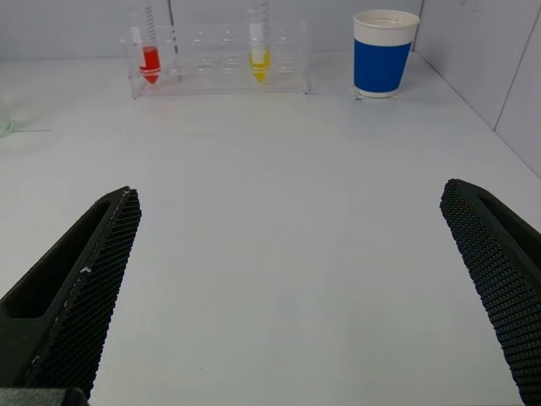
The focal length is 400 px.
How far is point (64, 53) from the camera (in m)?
0.679
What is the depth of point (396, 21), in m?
0.500
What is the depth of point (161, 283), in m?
0.278
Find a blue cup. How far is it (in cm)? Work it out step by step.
Position in the image: (383, 26)
Opposite edges: (354, 53), (408, 53)
Size in pixels = 408 − 354 = 54 px
Physical size ≈ 6.4 cm
Distance from the camera = focal length × physical size / size in pixels = 400 × 6.4 / 54 = 47.4 cm
